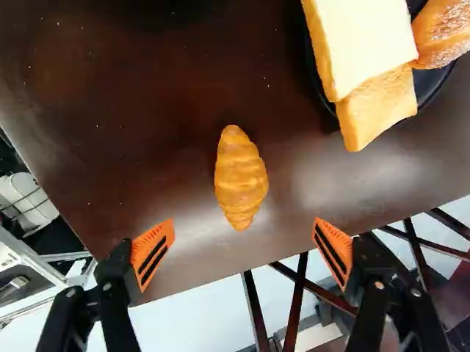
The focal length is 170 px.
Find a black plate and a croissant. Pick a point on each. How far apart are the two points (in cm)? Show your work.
Black plate: at (438, 79), depth: about 23.2 cm
Croissant: at (241, 177), depth: about 19.3 cm
Difference across the image: about 31.1 cm
Depth difference = 23.2 - 19.3 = 3.9 cm
Straight-line distance = sqrt(difference across the image^2 + depth difference^2) = sqrt(31.1^2 + 3.9^2) = 31.3 cm
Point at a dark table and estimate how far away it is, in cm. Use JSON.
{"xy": [110, 139], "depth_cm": 17.9}
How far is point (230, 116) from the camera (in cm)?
19.9
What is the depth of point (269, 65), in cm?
18.6
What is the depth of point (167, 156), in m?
0.201
